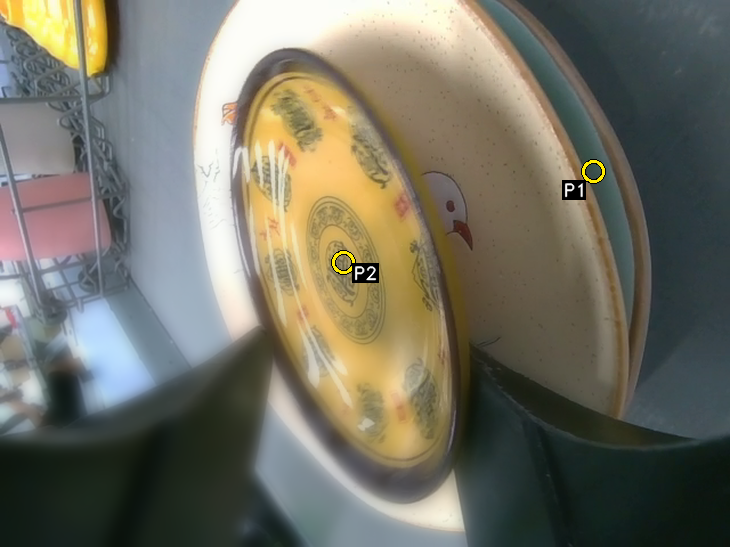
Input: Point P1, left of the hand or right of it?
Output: right
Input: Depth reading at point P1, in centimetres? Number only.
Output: 9.0
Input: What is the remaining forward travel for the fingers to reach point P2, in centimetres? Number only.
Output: 2.4
